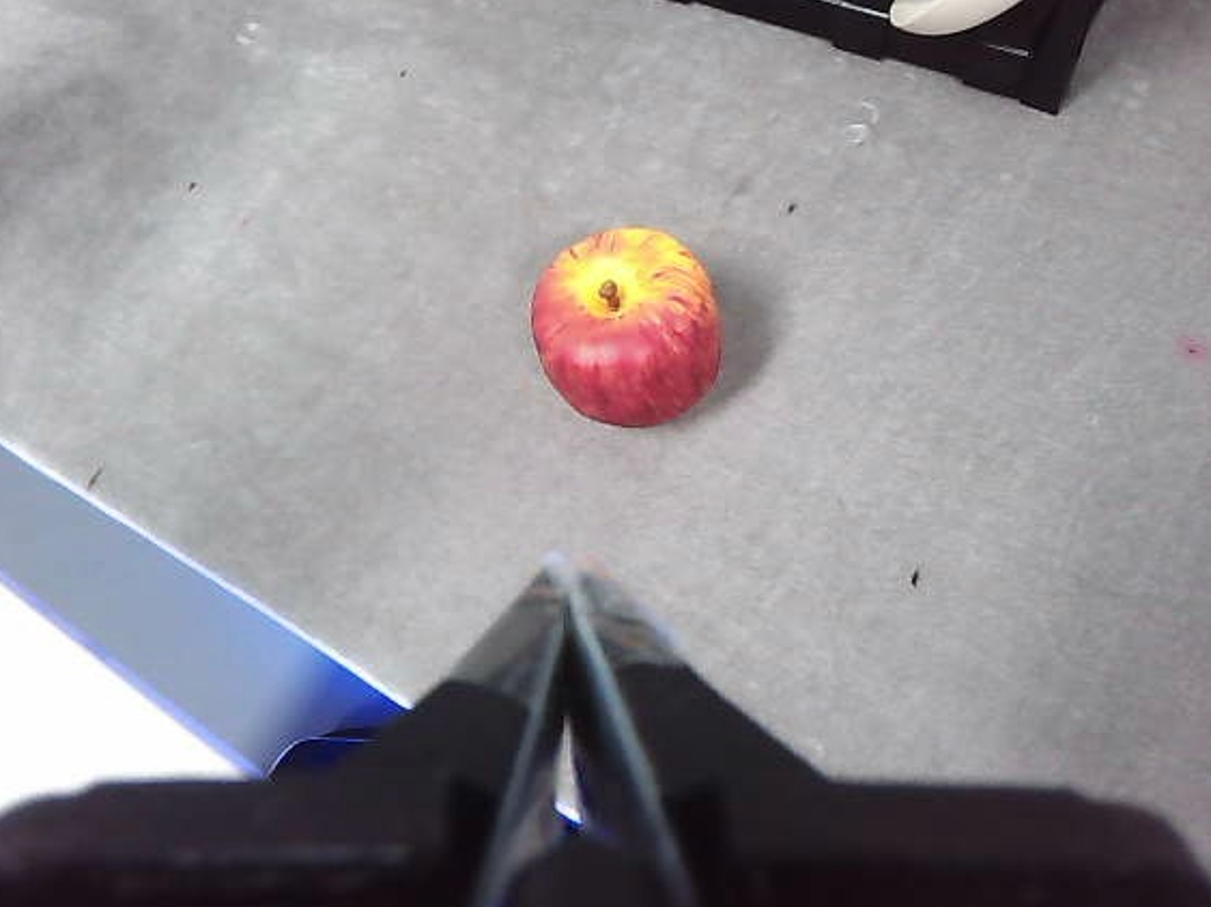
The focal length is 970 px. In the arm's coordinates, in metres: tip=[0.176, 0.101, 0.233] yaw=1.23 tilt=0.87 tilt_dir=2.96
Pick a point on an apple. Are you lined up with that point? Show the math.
Apple: at (629, 327)
Spot straight below the gripper: (681, 784)
Gap right in the picture ≈ -0.006 m
Gap up in the picture ≈ 0.141 m
Picture right, in the arm's axes = (cos(yaw), sin(yaw)) = (cos(1.23), sin(1.23)) = (0.334, 0.942)
Picture up, in the arm's axes = (-sin(yaw), cos(yaw)) = (-0.942, 0.334)
Move = gap right × picture right + gap up × picture up = -0.006 × (0.334, 0.942) + 0.141 × (-0.942, 0.334) = (-0.135, 0.041) m
Target = tip + move = (0.176, 0.101) + (-0.135, 0.041) = (0.041, 0.142) m
Distance to move = √((-0.135)² + 0.041²) = 0.141 m
Lined up (within 0.02 m)? 0.141 ≥ 0.02, so no
